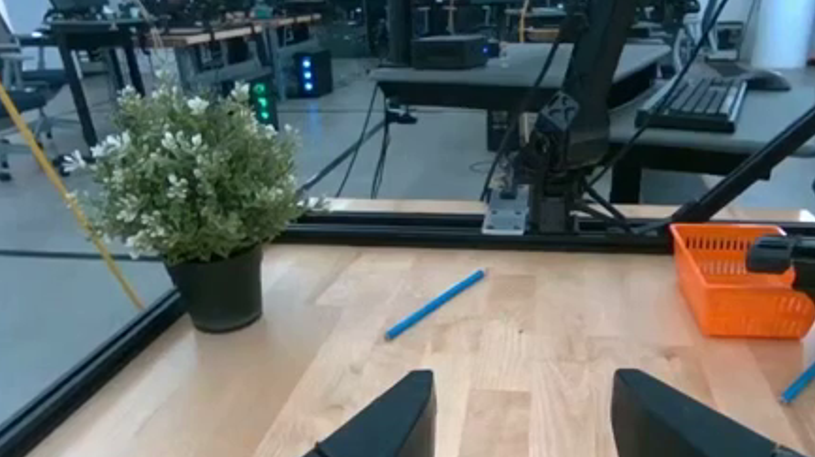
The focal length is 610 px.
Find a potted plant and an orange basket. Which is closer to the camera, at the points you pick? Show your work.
Potted plant: at (191, 202), depth ≈ 46.8 cm
Orange basket: at (746, 305), depth ≈ 52.4 cm
Compare the depths: 46.8 < 52.4
Answer: potted plant
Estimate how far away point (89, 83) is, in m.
3.802
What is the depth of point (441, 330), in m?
0.569
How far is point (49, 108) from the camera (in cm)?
406.6
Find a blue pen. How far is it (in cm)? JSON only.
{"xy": [462, 286], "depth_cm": 64.0}
